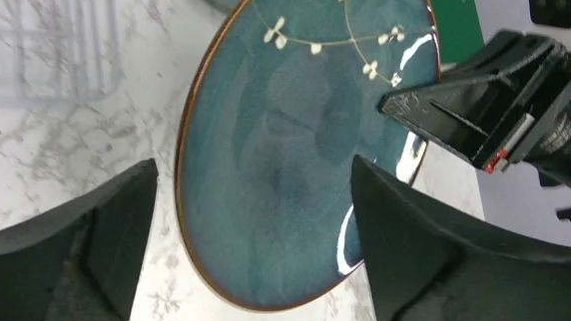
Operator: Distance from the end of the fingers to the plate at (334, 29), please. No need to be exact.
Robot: The fingertips are 4 inches from the plate at (334, 29).
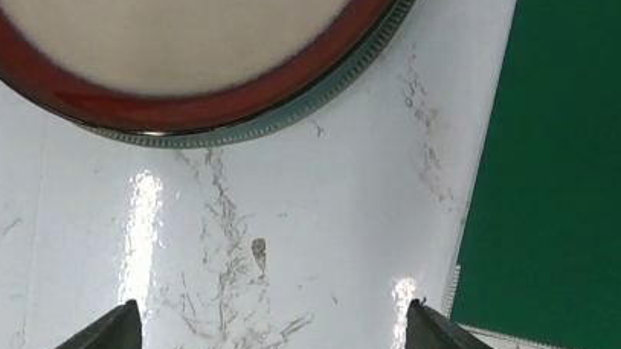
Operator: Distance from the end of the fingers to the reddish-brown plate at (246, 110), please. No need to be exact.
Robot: The fingertips are 4 inches from the reddish-brown plate at (246, 110).
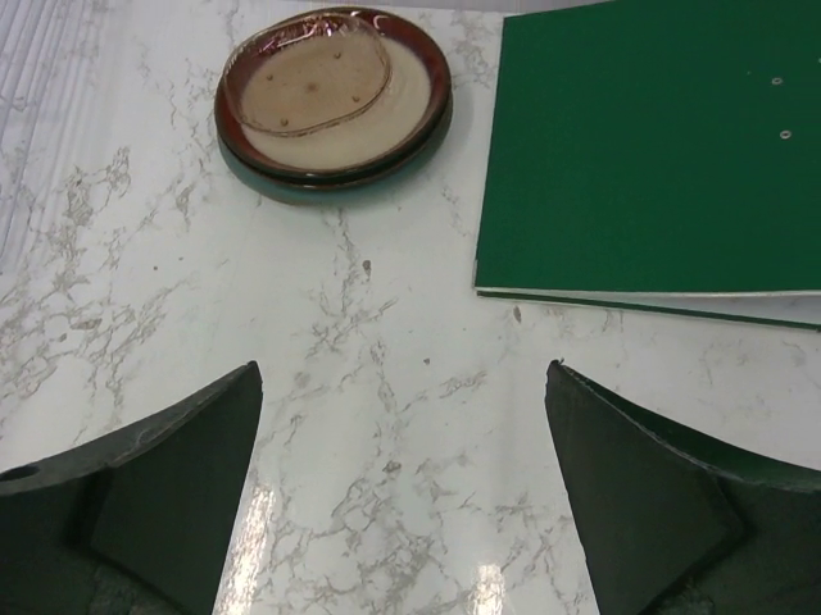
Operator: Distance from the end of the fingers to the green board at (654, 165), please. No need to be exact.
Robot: The fingertips are 13 inches from the green board at (654, 165).
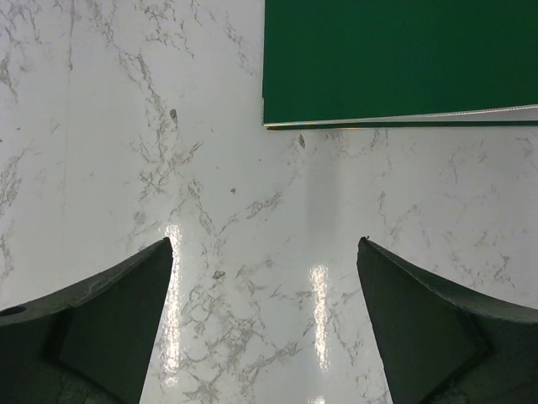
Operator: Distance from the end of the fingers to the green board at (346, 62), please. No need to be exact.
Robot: The fingertips are 8 inches from the green board at (346, 62).
